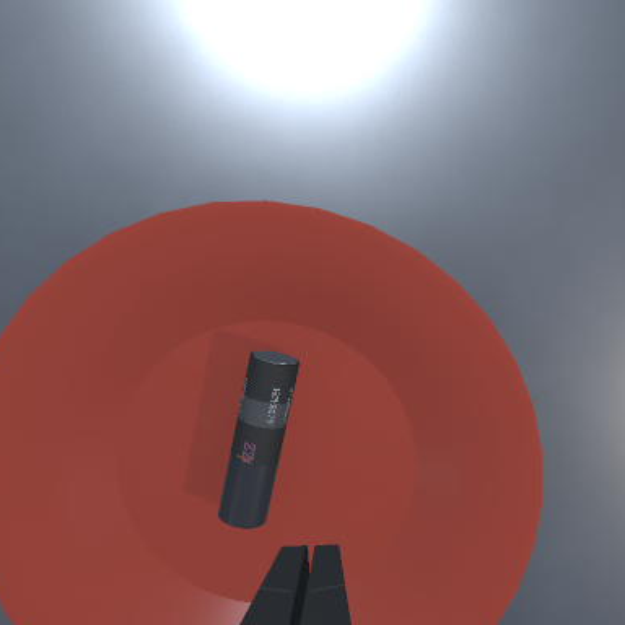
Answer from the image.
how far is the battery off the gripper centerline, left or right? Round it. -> Roughly 1in to the left.
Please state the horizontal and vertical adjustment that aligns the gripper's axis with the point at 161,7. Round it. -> Move 2in to the left and 3in up to align with the point at 161,7.
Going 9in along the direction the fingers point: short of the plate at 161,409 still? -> no
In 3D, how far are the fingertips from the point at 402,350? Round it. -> 5in from the fingertips.
